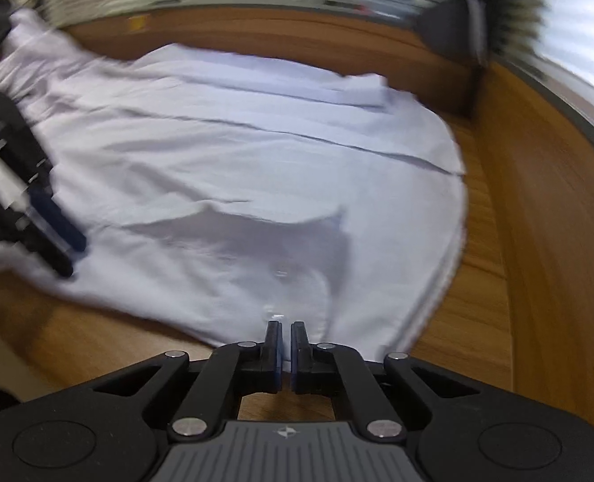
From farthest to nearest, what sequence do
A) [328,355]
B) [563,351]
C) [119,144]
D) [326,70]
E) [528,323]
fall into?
[326,70]
[119,144]
[528,323]
[563,351]
[328,355]

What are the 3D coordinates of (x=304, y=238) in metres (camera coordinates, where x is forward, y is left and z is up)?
(0.175, -0.004, 0.001)

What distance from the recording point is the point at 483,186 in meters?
0.33

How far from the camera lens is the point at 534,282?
195 millimetres

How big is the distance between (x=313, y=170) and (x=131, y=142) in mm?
199

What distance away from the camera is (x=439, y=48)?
451mm

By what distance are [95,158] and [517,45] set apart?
0.54 m

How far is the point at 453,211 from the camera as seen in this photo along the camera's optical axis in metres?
0.28

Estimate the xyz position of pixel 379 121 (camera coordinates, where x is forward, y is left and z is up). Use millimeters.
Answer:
(408, -108, 159)

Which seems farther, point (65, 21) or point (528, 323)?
point (65, 21)

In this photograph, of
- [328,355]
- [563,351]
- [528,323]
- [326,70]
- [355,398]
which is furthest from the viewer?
[326,70]

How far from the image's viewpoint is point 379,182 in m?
0.30

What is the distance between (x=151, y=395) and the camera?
2.54 inches

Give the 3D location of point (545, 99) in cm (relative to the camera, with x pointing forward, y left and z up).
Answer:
(22.5, -23.1, 13.5)

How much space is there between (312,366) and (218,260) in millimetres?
120

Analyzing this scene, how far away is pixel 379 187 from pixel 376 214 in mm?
42

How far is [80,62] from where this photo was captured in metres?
0.60

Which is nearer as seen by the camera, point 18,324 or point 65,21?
point 18,324

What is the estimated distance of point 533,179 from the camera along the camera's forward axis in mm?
234

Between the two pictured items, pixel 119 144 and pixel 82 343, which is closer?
pixel 82 343

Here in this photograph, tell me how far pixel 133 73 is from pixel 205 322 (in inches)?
22.91

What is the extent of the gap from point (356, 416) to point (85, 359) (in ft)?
0.53

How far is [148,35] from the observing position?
601 millimetres
